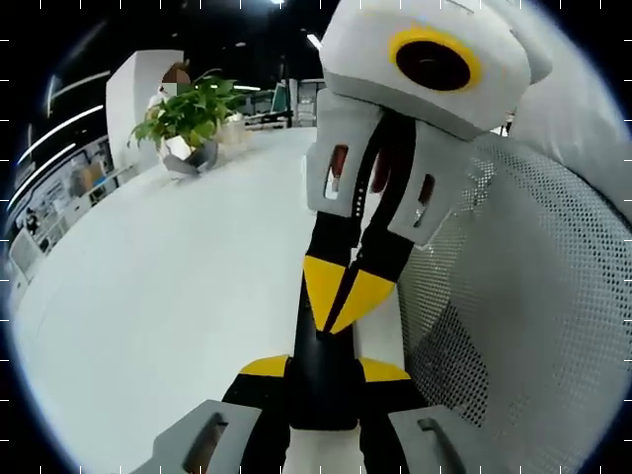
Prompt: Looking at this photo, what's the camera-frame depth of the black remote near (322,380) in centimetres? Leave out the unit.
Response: 9.9

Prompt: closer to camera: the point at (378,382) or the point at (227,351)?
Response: point at (378,382)

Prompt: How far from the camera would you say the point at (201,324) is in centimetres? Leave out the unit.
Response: 14.3

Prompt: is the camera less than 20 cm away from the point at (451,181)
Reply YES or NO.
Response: YES

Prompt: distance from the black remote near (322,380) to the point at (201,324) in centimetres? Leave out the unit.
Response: 11.0

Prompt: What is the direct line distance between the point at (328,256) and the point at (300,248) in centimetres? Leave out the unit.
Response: 11.5

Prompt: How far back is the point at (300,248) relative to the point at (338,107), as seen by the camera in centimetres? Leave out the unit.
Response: 13.7

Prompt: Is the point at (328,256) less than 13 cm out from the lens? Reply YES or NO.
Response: YES

